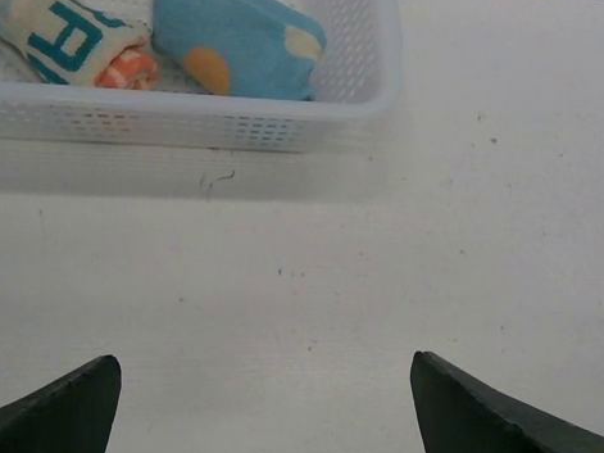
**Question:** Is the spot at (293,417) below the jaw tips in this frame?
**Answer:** Yes.

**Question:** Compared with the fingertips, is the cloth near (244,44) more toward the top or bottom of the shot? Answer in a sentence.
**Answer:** The cloth near (244,44) is closer to the top edge than the fingertips.

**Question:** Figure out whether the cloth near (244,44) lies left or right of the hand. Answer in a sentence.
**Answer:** Relative to my fingers, the cloth near (244,44) is on my left.

